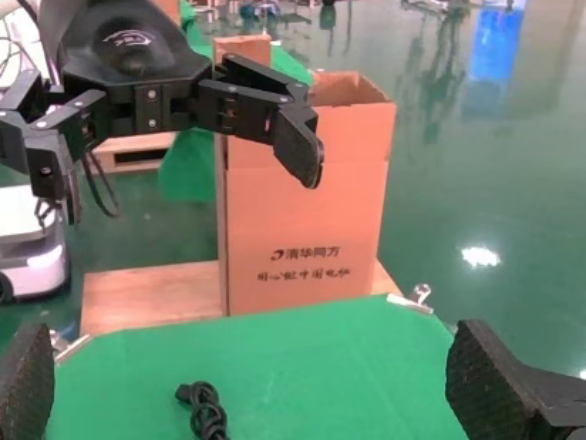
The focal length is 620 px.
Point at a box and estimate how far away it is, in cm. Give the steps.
Position in the image: (296, 231)
Opposite edges: (218, 196), (384, 189)
Size in pixels = √((384 − 218)² + (196 − 189)²) = 166 px
Actual size ≈ 41.4 cm
Distance from the camera = focal length × actual size / size in pixels = 620 × 41.4 / 166 = 154.6 cm
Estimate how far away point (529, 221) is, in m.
2.333
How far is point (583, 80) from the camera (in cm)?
363.8
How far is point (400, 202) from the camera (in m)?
2.515
